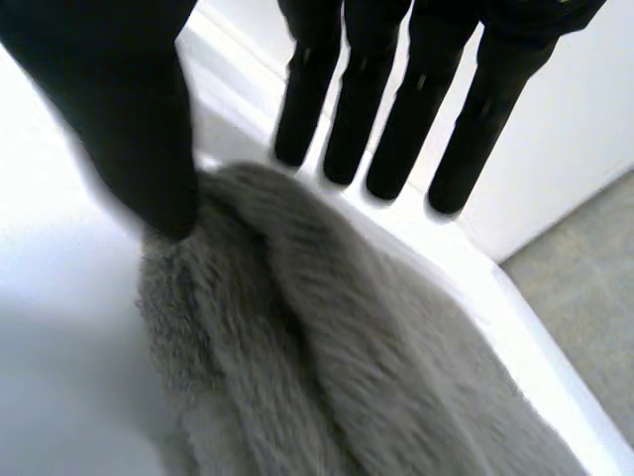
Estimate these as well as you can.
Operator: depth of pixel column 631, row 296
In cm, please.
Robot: 63.7
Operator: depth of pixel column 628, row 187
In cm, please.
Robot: 72.4
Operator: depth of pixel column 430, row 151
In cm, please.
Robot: 68.8
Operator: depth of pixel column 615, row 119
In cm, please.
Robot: 67.0
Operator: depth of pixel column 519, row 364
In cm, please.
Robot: 42.2
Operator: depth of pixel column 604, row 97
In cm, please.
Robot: 64.6
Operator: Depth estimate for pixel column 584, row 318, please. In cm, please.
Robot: 67.4
